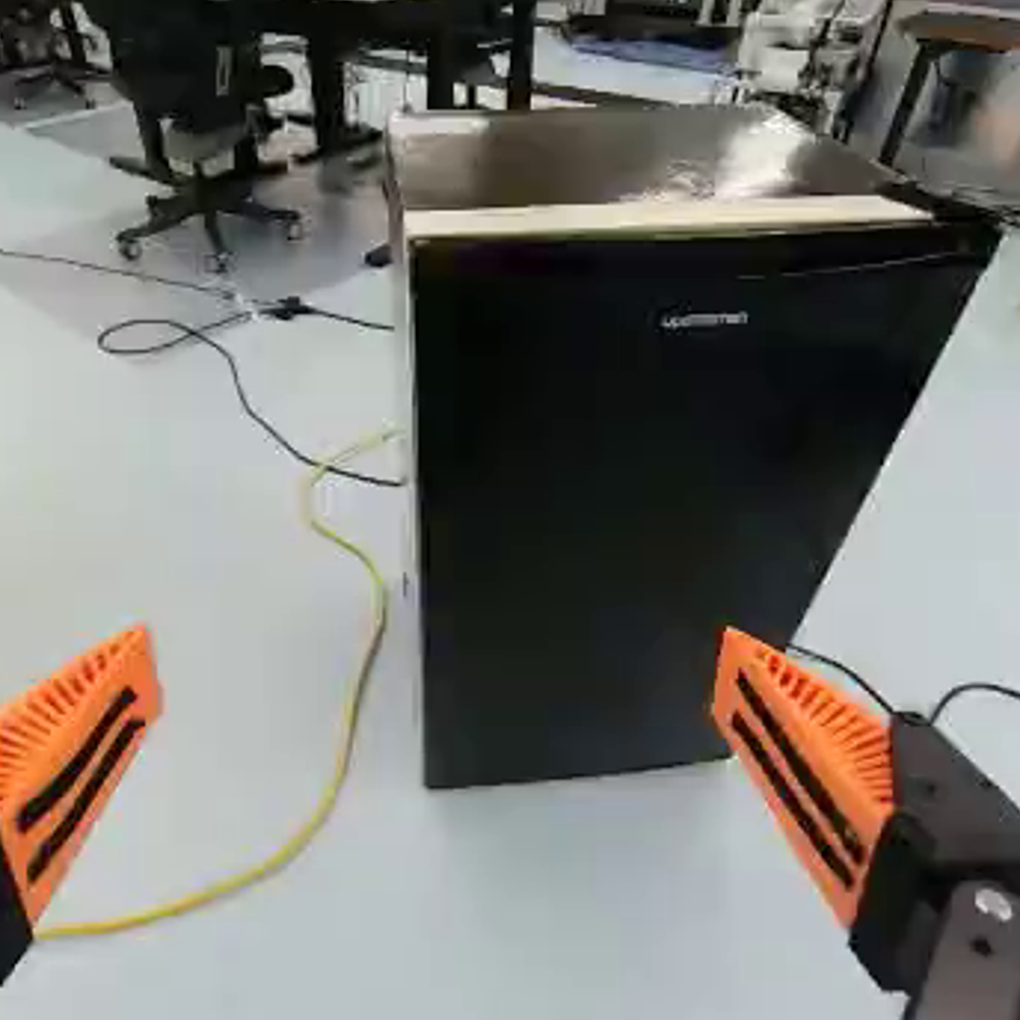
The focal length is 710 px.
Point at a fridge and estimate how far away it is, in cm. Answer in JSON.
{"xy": [644, 493], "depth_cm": 68.7}
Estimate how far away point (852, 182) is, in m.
0.64
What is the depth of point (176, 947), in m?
0.86
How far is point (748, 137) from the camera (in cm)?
74.5
